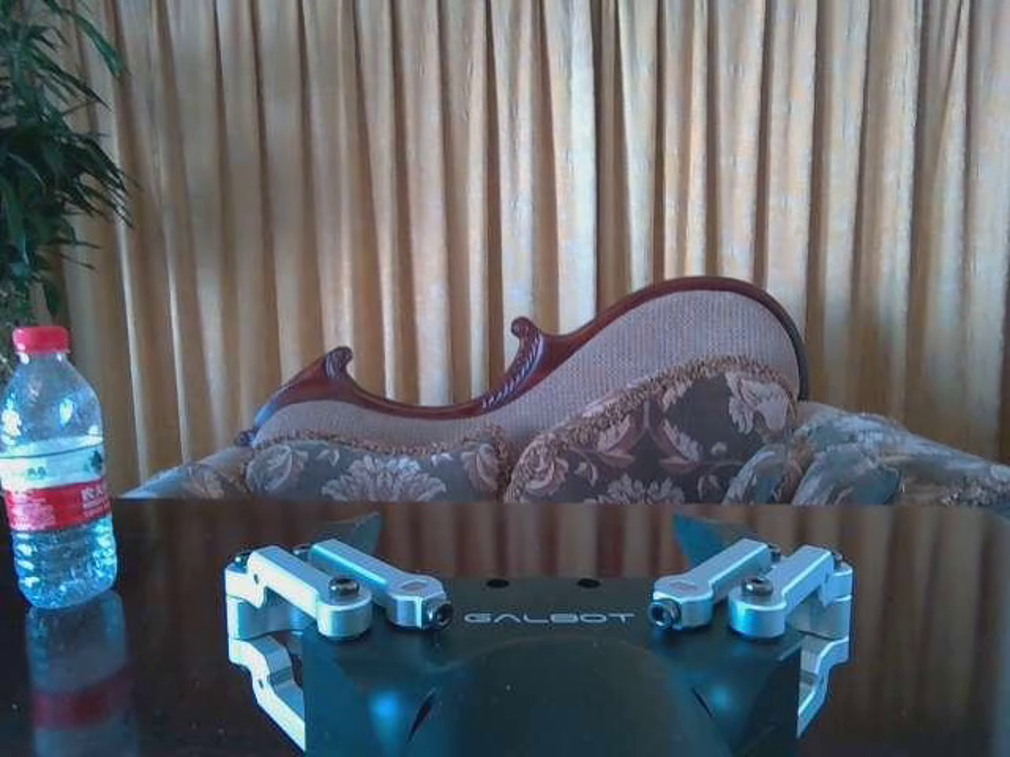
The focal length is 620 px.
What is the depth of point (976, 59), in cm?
210.9
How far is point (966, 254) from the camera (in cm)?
218.5
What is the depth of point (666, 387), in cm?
153.6
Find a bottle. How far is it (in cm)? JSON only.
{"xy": [56, 473], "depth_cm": 43.8}
